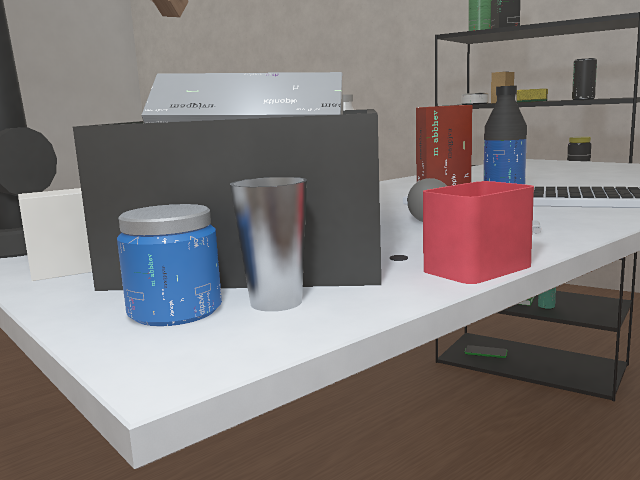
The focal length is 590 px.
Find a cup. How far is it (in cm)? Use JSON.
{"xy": [272, 239], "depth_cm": 51.5}
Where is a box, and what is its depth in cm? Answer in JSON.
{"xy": [55, 233], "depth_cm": 67.3}
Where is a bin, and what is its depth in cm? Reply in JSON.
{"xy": [477, 230], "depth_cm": 57.7}
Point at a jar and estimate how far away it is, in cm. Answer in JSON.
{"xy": [169, 264], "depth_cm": 49.4}
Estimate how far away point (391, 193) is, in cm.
119.6
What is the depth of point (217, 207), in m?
0.59
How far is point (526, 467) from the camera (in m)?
1.51
